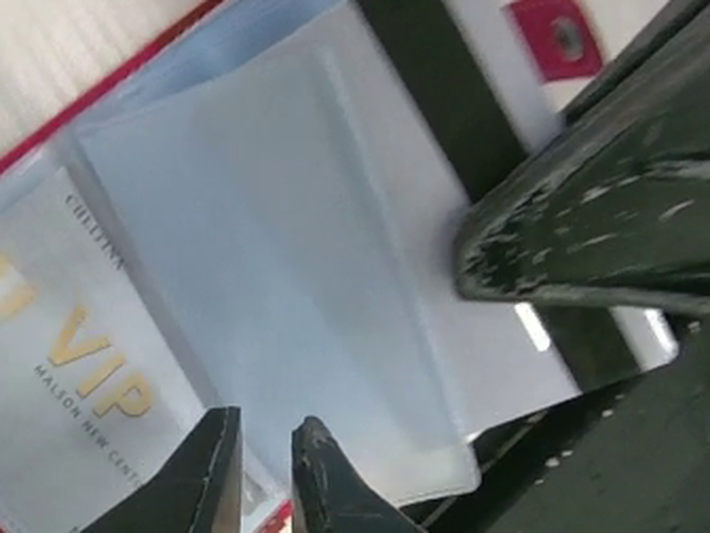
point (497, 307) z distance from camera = 155 mm
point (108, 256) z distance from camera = 166 mm
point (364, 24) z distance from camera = 139 mm
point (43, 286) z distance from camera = 161 mm
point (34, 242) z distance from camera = 159 mm
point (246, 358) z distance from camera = 172 mm
